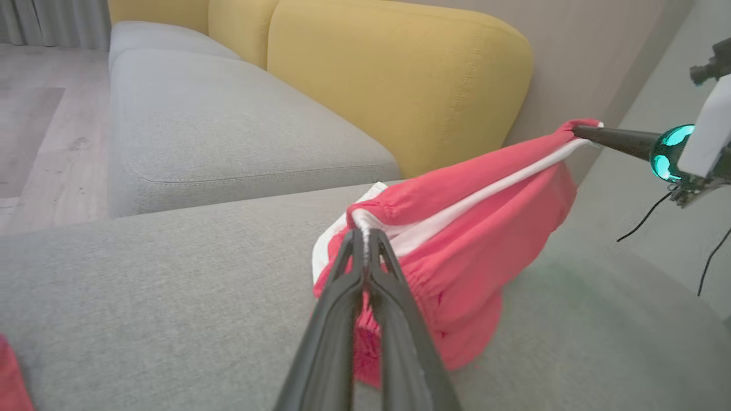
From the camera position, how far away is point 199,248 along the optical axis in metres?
0.239

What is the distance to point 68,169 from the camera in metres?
0.874

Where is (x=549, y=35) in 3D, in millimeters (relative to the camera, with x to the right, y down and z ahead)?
(468, -466, 687)

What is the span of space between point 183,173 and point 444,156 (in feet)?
1.780

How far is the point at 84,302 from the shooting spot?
6.90 inches

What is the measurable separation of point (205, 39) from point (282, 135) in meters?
1.499

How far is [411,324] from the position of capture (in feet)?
0.218

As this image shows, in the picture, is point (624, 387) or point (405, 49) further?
point (405, 49)

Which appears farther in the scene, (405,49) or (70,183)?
(70,183)

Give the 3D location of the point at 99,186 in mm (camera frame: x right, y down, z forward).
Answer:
(-836, -98, 840)

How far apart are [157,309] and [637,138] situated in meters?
0.402

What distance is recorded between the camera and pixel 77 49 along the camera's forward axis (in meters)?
2.172

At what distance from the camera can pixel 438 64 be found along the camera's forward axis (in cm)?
61.2

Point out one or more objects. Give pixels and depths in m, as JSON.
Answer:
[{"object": "yellow backrest", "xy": [400, 75], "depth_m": 0.695}]

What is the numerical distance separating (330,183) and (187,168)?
0.238m

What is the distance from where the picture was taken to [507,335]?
228 mm

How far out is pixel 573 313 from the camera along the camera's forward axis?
275 millimetres

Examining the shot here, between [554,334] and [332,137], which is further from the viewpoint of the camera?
[332,137]
